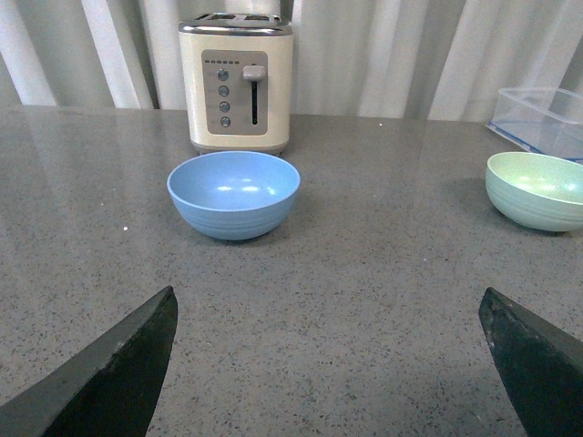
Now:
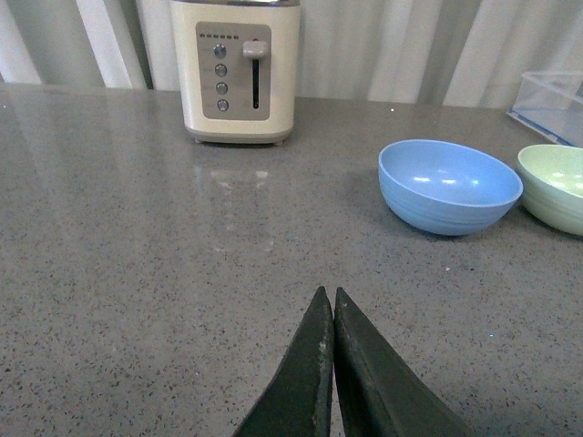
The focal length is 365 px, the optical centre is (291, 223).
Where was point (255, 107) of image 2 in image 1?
[254, 123]
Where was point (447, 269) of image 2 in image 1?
[424, 259]
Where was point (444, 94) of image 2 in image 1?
[429, 109]
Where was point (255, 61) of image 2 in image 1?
[254, 83]
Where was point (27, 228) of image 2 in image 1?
[55, 230]
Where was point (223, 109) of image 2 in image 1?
[226, 125]
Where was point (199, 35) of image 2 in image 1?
[205, 61]
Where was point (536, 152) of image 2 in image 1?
[505, 159]
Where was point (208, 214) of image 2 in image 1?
hidden
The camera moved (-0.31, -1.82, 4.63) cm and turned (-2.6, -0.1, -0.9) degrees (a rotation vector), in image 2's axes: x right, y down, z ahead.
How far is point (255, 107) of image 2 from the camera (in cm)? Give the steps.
Match in image 1: (254, 123)
Lens distortion: small
Without the rotation = (254, 123) rotated by (2.6, 0.1, 0.9) degrees = (256, 104)
Disparity in y = 104 - 107 = -3 px, too small to triangulate
Estimated depth ≈ 45.4 cm
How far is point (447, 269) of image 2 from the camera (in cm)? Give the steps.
Match in image 1: (424, 259)
Lens distortion: small
Without the rotation = (424, 259) rotated by (2.6, 0.1, 0.9) degrees = (424, 244)
Disparity in y = 244 - 269 = -25 px
Pixels from centre = 244 - 223 = 21 px
Depth = (focal length · move down - pixels from centre · move ahead) / disparity = (365 · (-1.82) - 21 · 4.63) / (-25) = (-664.3 - 97.23) / (-25) = -761.53 / (-25) = 30.5 cm
